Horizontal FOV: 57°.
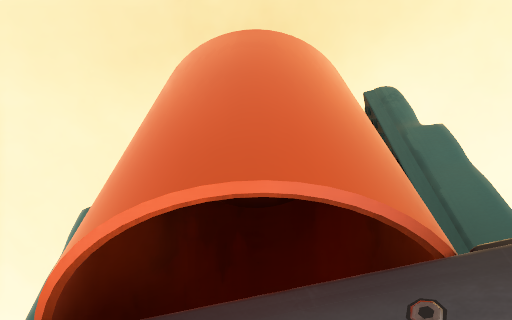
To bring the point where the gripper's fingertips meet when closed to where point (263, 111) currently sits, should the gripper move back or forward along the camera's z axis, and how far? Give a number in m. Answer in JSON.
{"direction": "back", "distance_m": 0.074}

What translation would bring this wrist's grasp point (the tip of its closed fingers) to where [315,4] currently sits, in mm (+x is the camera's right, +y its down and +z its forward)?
(23, -60, 41)

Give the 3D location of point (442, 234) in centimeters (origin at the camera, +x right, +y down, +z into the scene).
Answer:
(2.7, 1.1, 6.7)

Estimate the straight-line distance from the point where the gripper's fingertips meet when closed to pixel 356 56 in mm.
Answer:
79

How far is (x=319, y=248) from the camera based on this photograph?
136 mm

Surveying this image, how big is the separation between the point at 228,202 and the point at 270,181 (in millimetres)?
103

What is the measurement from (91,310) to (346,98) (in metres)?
0.068

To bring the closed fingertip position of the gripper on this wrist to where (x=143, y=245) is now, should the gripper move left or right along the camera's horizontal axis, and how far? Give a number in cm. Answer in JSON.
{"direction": "left", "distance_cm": 3.0}

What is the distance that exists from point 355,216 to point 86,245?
8.4 centimetres

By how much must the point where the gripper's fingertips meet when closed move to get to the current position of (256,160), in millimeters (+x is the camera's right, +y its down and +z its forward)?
(-2, 5, -90)

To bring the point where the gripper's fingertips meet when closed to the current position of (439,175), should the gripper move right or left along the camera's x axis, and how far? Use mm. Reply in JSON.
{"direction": "right", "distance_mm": 37}

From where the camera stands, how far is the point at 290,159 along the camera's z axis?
64mm

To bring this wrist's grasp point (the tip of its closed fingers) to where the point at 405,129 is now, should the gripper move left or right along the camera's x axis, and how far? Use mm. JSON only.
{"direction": "right", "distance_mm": 36}

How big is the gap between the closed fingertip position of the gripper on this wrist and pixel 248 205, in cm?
2.2

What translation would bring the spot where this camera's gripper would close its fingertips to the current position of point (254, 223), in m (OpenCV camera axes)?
(-0.002, 0.026, 0.002)

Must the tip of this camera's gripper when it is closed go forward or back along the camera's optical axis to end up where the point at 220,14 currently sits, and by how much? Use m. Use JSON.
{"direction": "forward", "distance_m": 0.043}

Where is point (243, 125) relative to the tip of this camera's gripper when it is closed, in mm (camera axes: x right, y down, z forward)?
(-4, -1, -79)

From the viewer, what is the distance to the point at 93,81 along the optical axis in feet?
0.691

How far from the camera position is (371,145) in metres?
0.081

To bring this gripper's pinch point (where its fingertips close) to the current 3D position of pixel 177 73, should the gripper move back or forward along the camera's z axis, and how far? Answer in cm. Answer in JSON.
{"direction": "back", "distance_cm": 2.9}
